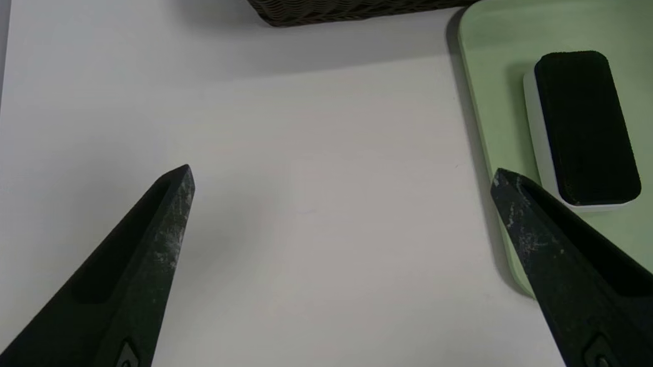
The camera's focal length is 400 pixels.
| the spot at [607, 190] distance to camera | 298 mm |
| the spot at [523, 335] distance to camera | 301 mm |
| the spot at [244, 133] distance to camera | 352 mm |
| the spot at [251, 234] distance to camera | 327 mm |
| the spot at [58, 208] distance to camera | 337 mm |
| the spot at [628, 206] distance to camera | 326 mm |
